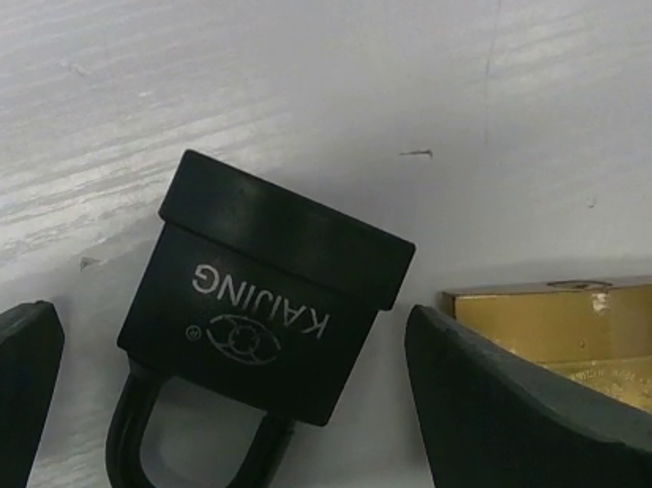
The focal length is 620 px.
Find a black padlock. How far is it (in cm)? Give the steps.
Location: (266, 286)
Opposite edges: (127, 319), (333, 406)
Size in the image = √((333 − 127)² + (406 − 319)²) = 224 px
Real size ≈ 5.1 cm
Distance = focal length × real size / size in the image = 620 × 5.1 / 224 = 14.1 cm
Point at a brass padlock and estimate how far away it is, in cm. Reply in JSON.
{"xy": [627, 338], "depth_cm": 15.1}
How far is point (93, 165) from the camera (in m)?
0.157
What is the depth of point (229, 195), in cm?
13.3
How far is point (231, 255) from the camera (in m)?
0.135
